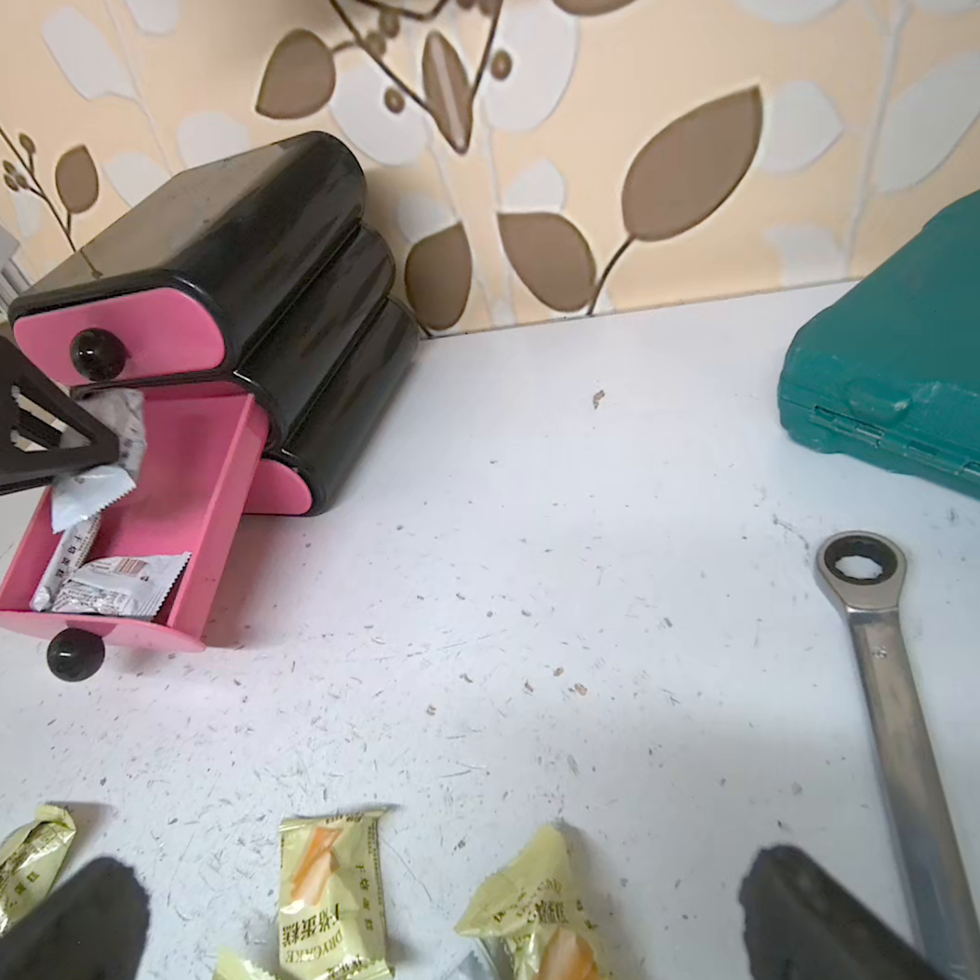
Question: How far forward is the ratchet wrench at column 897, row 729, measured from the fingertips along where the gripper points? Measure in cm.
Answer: 13.2 cm

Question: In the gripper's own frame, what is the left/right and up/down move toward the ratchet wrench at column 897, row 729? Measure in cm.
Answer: 18.6 cm right / 8.8 cm down

